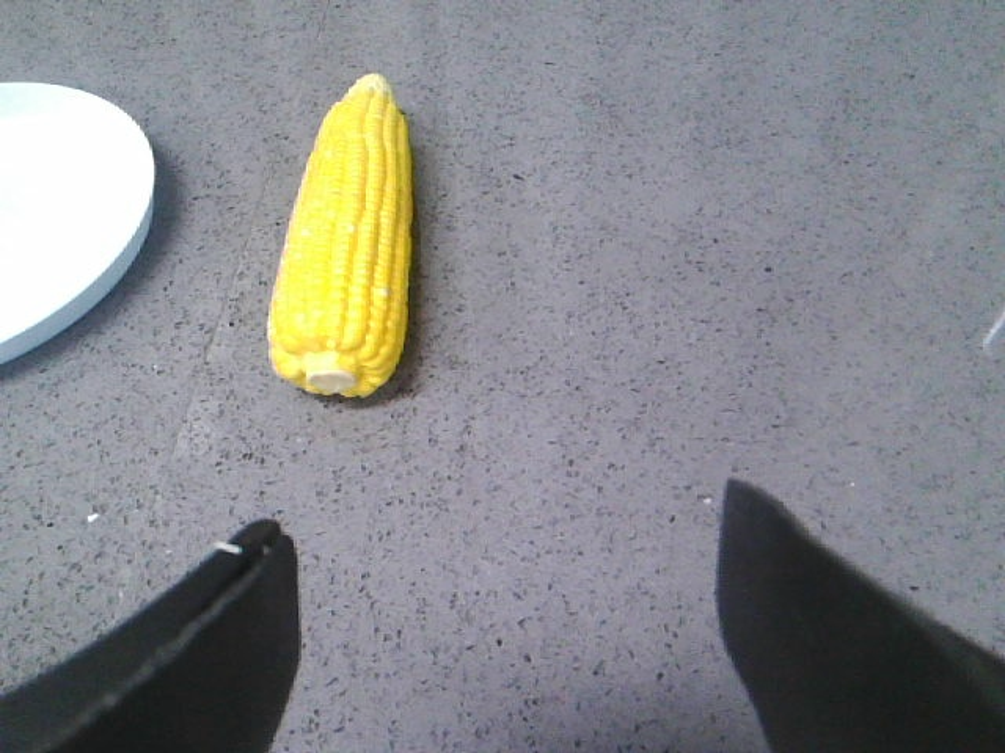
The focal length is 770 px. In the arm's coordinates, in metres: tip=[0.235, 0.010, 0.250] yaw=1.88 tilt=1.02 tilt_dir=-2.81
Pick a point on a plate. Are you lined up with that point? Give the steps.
Plate: pixel (74, 156)
Going straight down, the gripper lands: below the image
Offset right in the image ≈ -0.219 m
Offset up in the image ≈ 0.273 m
Image right, in the arm's axes = (cos(yaw), sin(yaw)) = (cos(1.88), sin(1.88)) = (-0.304, 0.953)
Image up, in the arm's axes = (-sin(yaw), cos(yaw)) = (-0.953, -0.304)
Move = offset right · image right + offset up · image up = -0.219 · (-0.304, 0.953) + 0.273 · (-0.953, -0.304) = (-0.194, -0.292) m
Target = tip + move = (0.235, 0.010) + (-0.194, -0.292) = (0.041, -0.282) m
Distance to move = √((-0.194)² + (-0.292)²) = 0.351 m
Lined up (within 0.02 m)? 0.351 ≥ 0.02, so no
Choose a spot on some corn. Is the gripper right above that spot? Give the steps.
Corn: pixel (339, 294)
Going straight down, the gripper lands: below the image
Offset right in the image ≈ -0.066 m
Offset up in the image ≈ 0.146 m
Image right, in the arm's axes = (cos(yaw), sin(yaw)) = (cos(1.88), sin(1.88)) = (-0.304, 0.953)
Image up, in the arm's axes = (-sin(yaw), cos(yaw)) = (-0.953, -0.304)
Move = offset right · image right + offset up · image up = -0.066 · (-0.304, 0.953) + 0.146 · (-0.953, -0.304) = (-0.119, -0.107) m
Target = tip + move = (0.235, 0.010) + (-0.119, -0.107) = (0.116, -0.097) m
Distance to move = √((-0.119)² + (-0.107)²) = 0.160 m
Lined up (within 0.02 m)? 0.160 ≥ 0.02, so no
